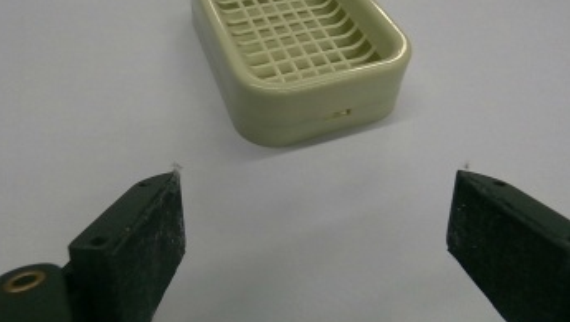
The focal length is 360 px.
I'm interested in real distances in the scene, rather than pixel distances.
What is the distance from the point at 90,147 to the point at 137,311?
0.376ft

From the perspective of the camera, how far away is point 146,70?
0.637ft

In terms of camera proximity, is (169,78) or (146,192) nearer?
(146,192)

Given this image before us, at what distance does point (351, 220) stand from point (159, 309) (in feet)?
0.265

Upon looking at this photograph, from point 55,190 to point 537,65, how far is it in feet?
0.869

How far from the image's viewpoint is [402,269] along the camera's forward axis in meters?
0.138

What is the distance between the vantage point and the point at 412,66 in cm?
20.8

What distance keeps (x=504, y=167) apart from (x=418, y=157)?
41 mm

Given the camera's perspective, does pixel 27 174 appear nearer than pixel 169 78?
Yes

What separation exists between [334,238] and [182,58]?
0.131m

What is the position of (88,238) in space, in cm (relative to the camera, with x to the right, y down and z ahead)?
(-3.7, 1.5, 6.6)

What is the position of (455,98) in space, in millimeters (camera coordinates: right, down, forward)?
(92, -34, 195)

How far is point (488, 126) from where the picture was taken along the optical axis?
18.4cm

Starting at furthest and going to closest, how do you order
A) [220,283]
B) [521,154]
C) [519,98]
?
[519,98] > [521,154] > [220,283]

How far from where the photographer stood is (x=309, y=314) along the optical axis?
0.414 ft

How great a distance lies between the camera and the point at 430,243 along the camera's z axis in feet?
0.474

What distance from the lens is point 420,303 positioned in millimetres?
131

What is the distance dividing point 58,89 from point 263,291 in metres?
0.147

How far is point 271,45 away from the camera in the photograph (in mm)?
189

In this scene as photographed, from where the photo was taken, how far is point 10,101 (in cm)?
17.6

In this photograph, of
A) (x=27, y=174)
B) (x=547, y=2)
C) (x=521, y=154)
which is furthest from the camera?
(x=547, y=2)

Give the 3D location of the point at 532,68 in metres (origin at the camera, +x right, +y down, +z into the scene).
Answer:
(0.146, -0.054, 0.214)
